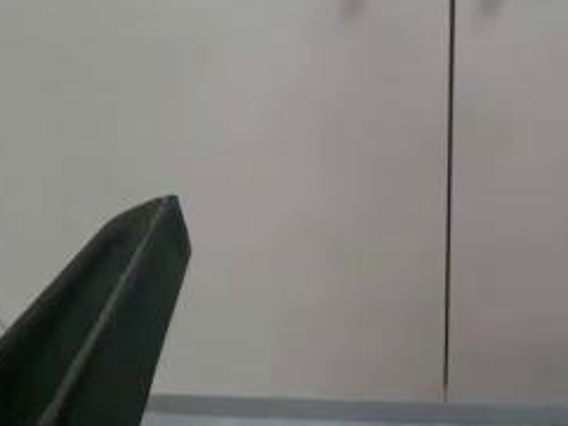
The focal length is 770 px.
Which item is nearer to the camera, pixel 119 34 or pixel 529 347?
pixel 119 34

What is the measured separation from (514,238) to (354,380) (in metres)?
0.217

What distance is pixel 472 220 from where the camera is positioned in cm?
54.2

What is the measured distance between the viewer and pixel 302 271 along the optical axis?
60.2 centimetres

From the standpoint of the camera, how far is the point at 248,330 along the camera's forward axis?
659 millimetres

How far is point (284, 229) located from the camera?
0.574 meters

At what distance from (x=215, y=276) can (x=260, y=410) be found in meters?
0.262

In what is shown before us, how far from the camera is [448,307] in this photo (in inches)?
23.85

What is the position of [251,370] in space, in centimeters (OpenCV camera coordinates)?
(-2.9, 14.1, 69.3)

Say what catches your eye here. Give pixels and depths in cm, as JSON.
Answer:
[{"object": "double cabinet doors", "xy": [451, 100], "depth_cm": 47.9}]

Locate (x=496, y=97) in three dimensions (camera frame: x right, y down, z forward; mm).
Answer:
(132, -73, 473)

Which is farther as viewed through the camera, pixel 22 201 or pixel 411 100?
pixel 22 201

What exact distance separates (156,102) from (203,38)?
0.200ft

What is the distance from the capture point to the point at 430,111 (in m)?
0.487

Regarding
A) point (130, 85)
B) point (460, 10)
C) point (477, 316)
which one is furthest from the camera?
point (477, 316)

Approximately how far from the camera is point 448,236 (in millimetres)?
555

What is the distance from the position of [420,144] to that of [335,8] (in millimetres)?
108

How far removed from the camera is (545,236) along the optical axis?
542 mm
